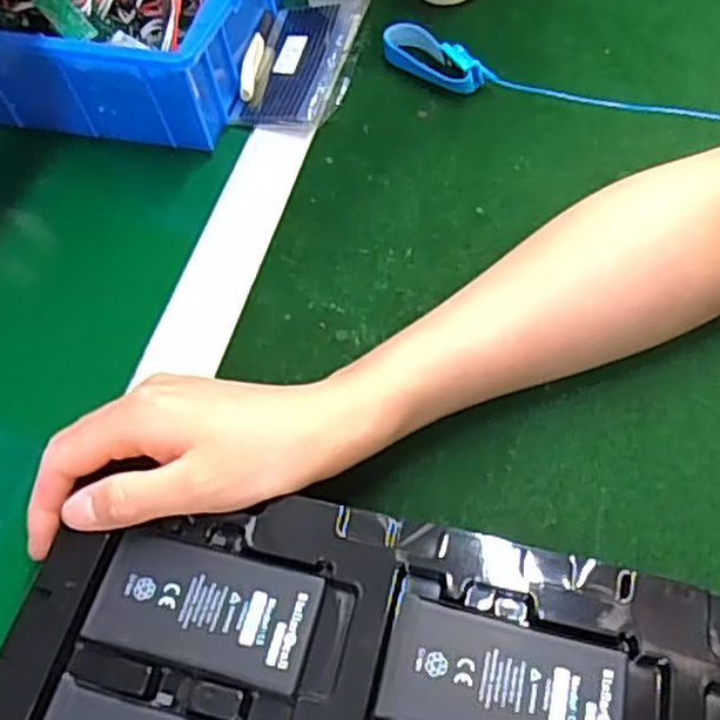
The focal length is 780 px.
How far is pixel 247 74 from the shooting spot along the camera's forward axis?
1.672ft

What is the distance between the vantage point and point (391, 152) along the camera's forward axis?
1.598 ft

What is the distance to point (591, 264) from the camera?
361 mm

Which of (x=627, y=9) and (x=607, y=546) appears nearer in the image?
(x=607, y=546)

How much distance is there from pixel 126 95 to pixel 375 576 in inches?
12.79

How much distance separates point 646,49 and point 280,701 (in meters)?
0.453

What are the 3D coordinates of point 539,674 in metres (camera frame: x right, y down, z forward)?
(0.069, 0.116, 0.308)

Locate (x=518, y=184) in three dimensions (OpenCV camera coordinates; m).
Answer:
(0.099, -0.109, 0.465)

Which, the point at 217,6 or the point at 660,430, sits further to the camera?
the point at 217,6

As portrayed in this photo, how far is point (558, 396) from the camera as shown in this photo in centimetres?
39.5

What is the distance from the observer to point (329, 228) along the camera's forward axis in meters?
0.462

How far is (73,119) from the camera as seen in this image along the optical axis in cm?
50.0

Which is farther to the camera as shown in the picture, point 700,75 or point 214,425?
point 700,75

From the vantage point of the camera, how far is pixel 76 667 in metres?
0.327

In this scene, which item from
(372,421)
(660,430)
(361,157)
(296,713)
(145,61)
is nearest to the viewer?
(296,713)

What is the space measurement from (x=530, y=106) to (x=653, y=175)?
0.125m

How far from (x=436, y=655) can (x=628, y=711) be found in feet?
0.238

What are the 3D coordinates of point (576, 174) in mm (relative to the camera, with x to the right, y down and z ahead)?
(136, -117, 466)

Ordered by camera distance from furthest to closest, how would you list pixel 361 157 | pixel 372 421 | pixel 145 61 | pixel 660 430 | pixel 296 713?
1. pixel 361 157
2. pixel 145 61
3. pixel 660 430
4. pixel 372 421
5. pixel 296 713

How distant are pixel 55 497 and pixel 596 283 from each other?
256 mm

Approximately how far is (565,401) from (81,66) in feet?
1.108

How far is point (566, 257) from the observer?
1.200 ft

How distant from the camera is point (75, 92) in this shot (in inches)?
18.78
